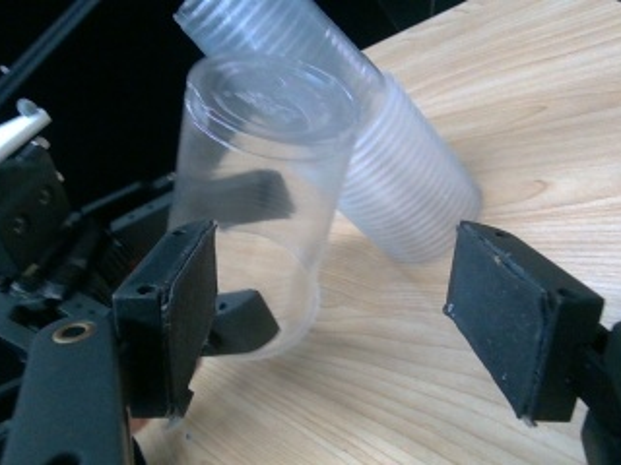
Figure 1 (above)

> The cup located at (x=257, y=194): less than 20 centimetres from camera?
Yes
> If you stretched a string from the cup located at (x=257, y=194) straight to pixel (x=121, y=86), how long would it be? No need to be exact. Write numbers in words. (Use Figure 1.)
One hundred eleven centimetres
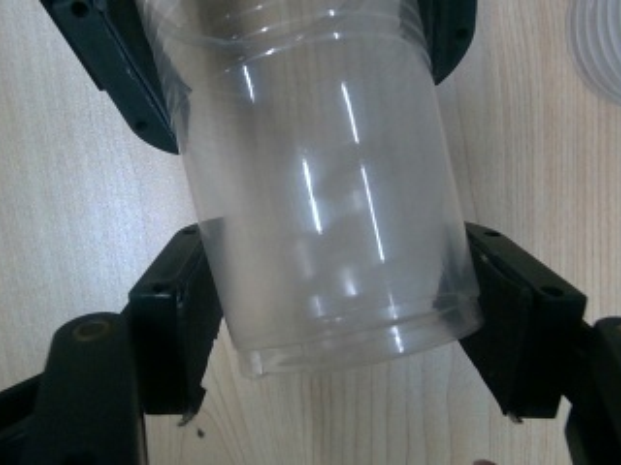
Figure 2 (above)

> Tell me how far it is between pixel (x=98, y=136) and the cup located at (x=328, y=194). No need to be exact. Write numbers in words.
Twelve centimetres
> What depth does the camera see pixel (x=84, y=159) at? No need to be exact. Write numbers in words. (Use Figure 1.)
One hundred four centimetres
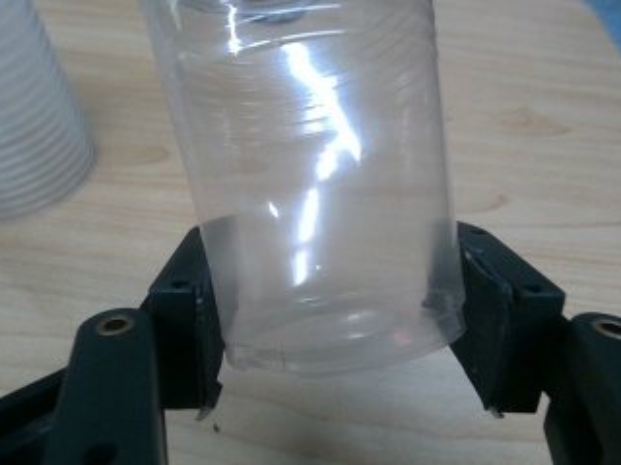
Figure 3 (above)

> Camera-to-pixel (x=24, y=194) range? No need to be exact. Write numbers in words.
Seventeen centimetres
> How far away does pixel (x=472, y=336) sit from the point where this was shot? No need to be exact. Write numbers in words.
Nine centimetres
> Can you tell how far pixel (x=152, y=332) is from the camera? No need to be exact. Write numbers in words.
Seven centimetres
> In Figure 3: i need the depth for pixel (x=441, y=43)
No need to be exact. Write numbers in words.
Twenty-nine centimetres
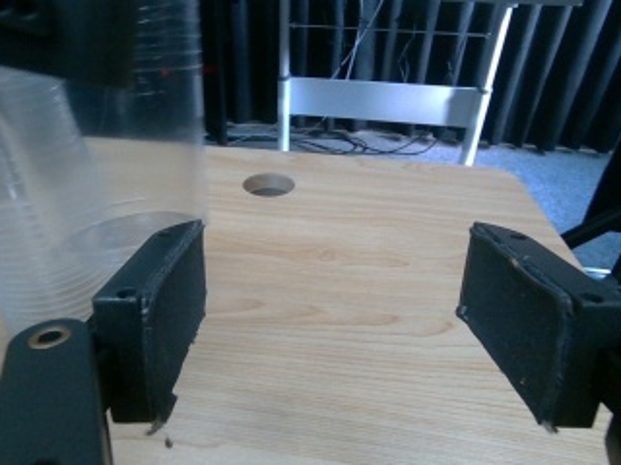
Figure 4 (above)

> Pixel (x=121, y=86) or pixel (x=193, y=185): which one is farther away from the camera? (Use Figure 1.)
Pixel (x=121, y=86)
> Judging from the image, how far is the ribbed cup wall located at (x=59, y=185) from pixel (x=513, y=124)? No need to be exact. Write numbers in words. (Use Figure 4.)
Two hundred twenty-one centimetres
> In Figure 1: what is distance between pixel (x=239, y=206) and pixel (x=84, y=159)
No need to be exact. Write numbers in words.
One hundred nine centimetres
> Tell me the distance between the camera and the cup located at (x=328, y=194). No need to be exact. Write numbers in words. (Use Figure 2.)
Seven centimetres
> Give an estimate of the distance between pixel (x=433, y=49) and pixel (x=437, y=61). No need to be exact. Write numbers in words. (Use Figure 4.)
Five centimetres
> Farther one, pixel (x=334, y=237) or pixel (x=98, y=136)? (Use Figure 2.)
Pixel (x=98, y=136)
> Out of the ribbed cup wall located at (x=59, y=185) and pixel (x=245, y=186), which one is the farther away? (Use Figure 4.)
Pixel (x=245, y=186)
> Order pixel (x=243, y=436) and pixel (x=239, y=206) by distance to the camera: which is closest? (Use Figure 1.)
Pixel (x=239, y=206)
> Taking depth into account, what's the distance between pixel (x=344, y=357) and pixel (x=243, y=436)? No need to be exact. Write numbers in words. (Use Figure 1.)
Nine centimetres
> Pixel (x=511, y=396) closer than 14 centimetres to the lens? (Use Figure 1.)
Yes
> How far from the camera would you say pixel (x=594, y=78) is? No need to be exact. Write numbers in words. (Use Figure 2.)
Seventeen centimetres
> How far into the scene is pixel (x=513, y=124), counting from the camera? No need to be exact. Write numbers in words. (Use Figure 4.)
Two hundred six centimetres
